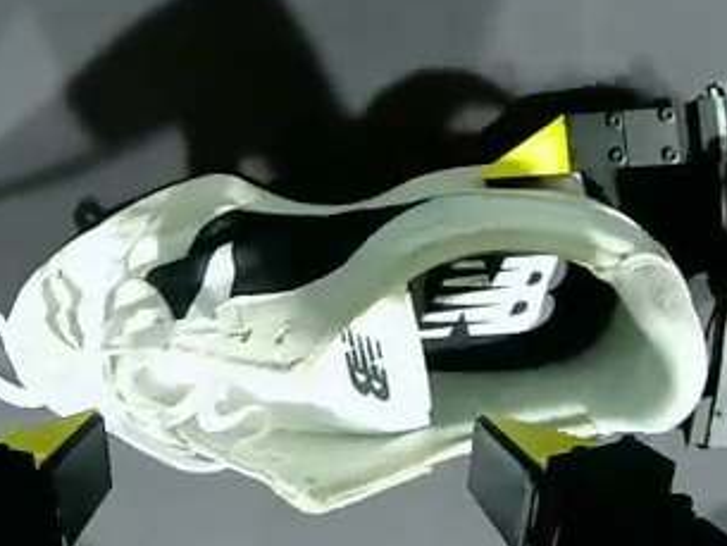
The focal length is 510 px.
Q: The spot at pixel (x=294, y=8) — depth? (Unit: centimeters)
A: About 19.6 centimeters from the camera.
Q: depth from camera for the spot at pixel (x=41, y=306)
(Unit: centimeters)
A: That's 19.2 centimeters.
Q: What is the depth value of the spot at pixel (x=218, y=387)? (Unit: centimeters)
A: It's 15.8 centimeters away.
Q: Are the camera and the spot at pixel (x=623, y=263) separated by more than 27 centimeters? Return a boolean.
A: False
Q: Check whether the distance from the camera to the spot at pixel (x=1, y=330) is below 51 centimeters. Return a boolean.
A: True
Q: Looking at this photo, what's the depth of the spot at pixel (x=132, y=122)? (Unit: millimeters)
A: The depth is 217 millimeters.
